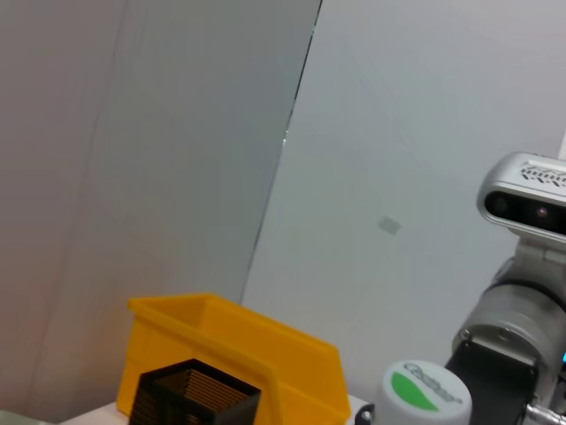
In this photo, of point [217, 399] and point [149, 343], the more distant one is point [149, 343].
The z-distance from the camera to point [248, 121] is 74.8cm.
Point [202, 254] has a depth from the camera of 73.1cm.
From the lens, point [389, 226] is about 81.8cm away.
